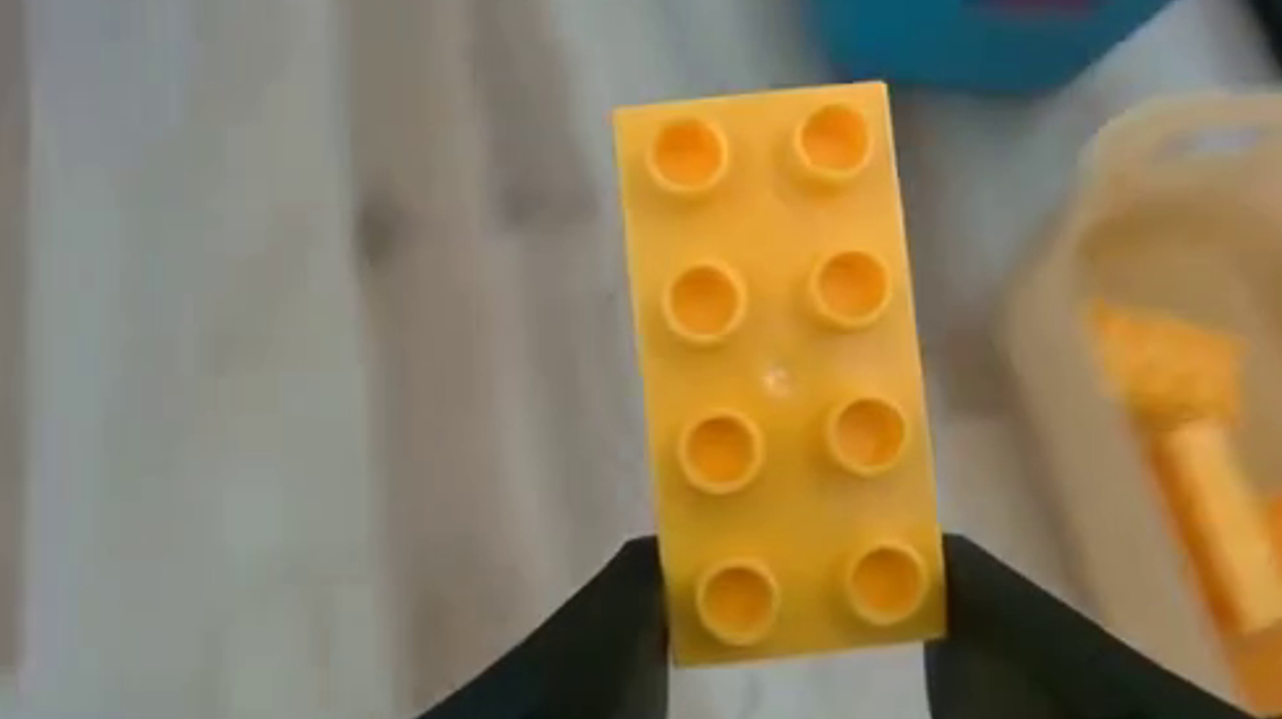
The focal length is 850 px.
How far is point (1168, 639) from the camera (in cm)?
24.4
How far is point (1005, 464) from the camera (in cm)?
28.5
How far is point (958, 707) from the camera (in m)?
0.08
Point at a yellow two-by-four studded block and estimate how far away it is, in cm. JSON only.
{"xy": [778, 351], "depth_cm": 9.3}
